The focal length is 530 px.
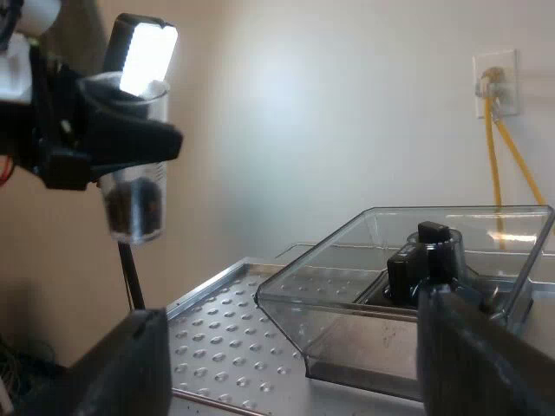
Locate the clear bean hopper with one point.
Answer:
(347, 286)

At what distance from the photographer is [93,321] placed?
7.089ft

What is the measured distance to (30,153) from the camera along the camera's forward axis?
0.304 meters

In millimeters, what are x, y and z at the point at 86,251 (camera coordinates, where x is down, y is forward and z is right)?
(129, 2023, -755)

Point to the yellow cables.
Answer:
(492, 156)

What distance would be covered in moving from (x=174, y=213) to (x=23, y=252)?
1.053m

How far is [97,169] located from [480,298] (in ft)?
0.811

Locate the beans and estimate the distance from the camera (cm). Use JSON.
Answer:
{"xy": [134, 208], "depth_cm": 38.0}

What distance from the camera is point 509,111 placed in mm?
1002

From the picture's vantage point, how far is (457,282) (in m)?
0.330

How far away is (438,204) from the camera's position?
1.129 m

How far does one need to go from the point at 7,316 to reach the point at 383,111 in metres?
2.208

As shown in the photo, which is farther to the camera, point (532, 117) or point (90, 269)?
point (90, 269)

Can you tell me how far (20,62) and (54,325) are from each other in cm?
229.3

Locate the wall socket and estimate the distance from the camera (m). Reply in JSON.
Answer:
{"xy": [494, 82], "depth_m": 0.995}

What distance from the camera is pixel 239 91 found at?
1342mm

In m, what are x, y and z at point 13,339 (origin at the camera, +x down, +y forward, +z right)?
(0.592, 2.596, -1.320)

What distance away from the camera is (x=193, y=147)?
1.486 m

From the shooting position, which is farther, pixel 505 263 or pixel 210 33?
pixel 210 33

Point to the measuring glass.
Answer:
(134,186)

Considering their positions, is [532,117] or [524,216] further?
[532,117]

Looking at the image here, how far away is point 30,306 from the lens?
7.871ft

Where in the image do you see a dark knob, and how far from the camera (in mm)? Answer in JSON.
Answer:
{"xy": [421, 256], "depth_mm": 321}
